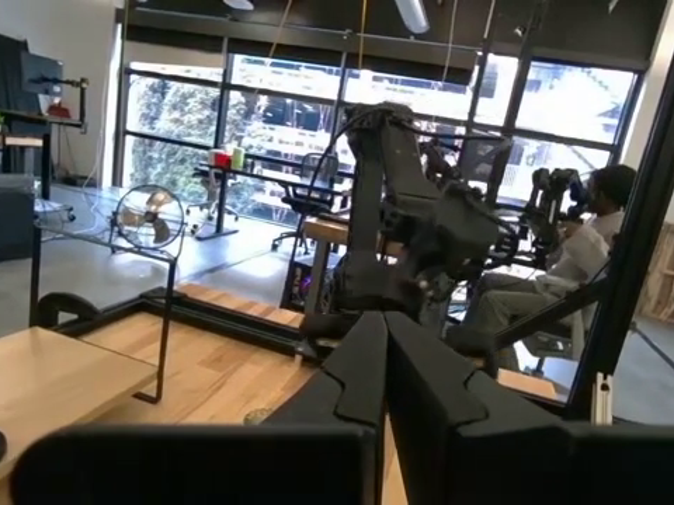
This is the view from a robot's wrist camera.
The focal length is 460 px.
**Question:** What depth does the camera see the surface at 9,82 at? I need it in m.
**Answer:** Roughly 3.37 m.

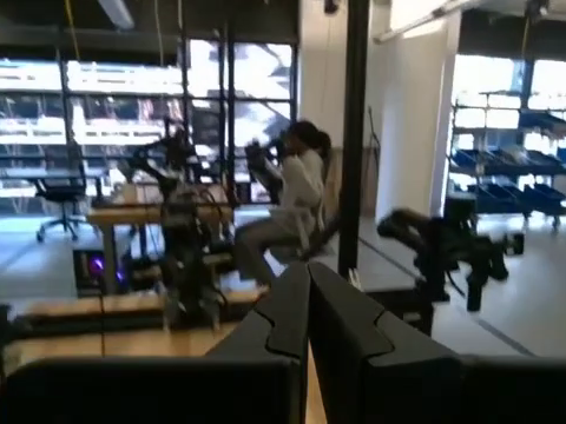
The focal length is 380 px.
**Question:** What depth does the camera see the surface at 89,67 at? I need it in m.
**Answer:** Roughly 3.83 m.

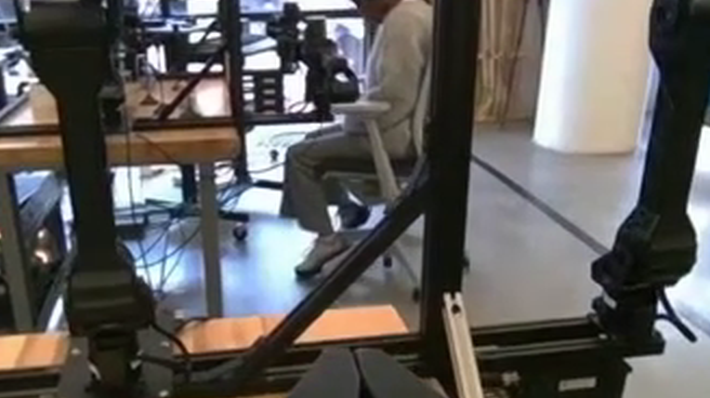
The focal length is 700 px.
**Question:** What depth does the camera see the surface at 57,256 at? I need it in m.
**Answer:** Roughly 2.52 m.

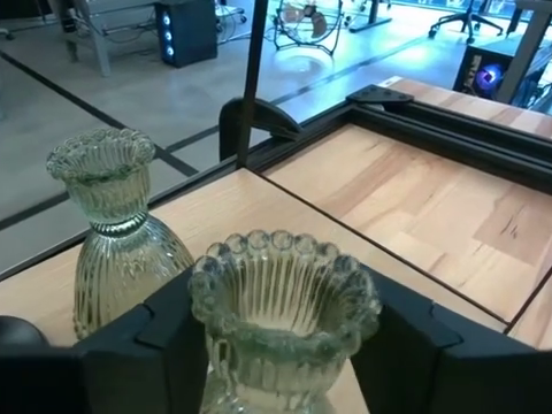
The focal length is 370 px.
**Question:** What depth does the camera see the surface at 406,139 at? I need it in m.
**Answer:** Roughly 0.44 m.

